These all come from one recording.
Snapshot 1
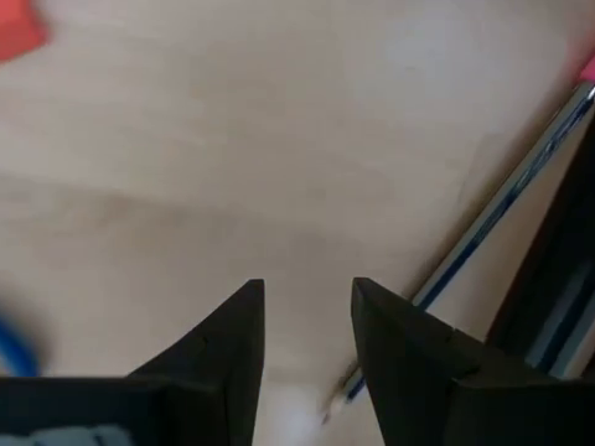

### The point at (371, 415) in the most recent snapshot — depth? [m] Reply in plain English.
About 0.181 m from the camera.

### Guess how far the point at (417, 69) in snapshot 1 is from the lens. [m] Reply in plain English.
Roughly 0.131 m from the viewpoint.

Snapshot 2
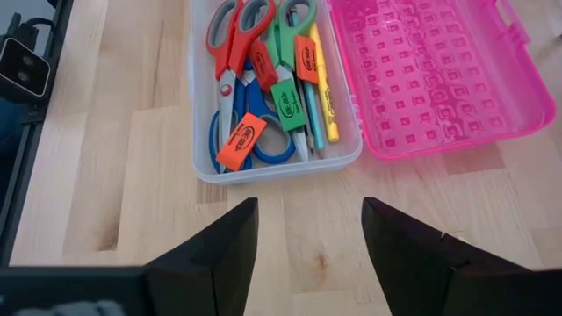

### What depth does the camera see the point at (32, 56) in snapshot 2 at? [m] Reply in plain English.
I'd say 0.274 m.

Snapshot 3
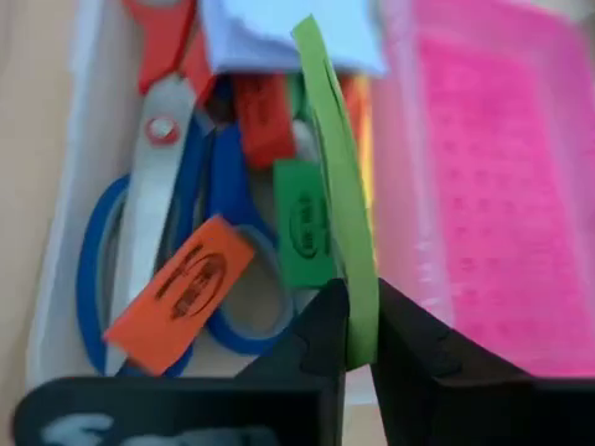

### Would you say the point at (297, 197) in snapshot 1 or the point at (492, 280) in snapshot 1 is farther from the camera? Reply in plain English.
The point at (492, 280) in snapshot 1 is further away.

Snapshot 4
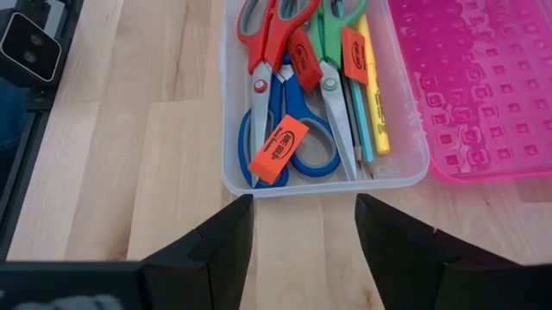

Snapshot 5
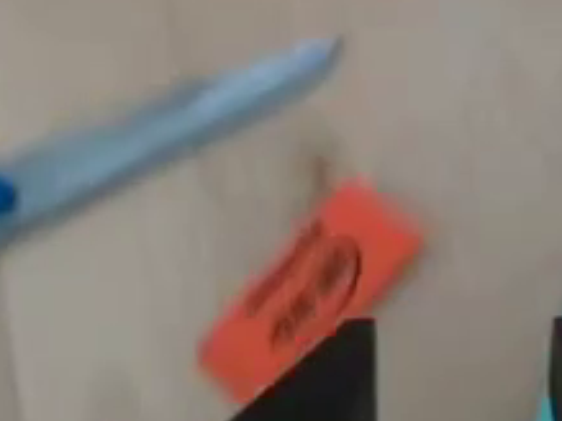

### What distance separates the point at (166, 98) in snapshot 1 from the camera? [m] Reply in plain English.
Roughly 0.121 m from the viewpoint.

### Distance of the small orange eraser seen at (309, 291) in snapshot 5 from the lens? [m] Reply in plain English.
0.162 m from the camera.

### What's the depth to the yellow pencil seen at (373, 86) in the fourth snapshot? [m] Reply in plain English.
Roughly 0.220 m from the viewpoint.

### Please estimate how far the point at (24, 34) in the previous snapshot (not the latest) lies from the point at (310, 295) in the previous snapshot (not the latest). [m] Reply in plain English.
The distance is about 0.296 m.

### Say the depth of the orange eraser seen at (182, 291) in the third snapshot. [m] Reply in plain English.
It's roughly 0.122 m from the lens.

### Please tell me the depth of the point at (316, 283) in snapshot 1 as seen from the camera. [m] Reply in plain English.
Maybe 0.152 m.

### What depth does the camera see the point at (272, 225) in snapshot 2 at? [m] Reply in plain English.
Somewhere near 0.230 m.

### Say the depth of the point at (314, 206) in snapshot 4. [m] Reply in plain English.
0.201 m or so.

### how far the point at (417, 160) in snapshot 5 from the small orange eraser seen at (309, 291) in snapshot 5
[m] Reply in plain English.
About 0.034 m, straight-line.

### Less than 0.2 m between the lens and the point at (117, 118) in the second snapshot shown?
no

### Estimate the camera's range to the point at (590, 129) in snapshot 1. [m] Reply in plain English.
I'd estimate 0.144 m.

